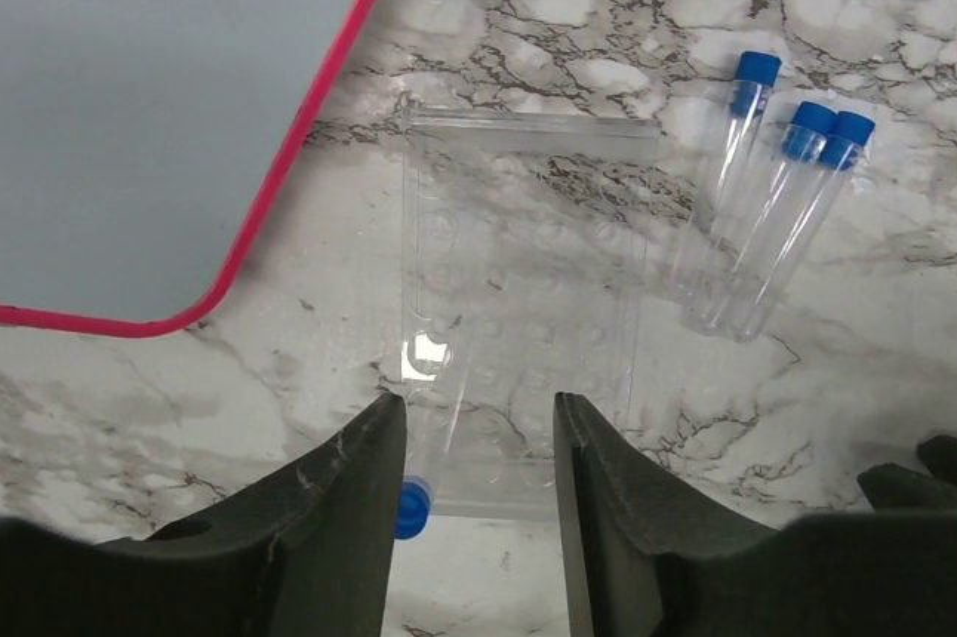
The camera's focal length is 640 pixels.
### Would the tool's pointing direction hit within 5.1 cm of the blue cap @ (855, 126)?
no

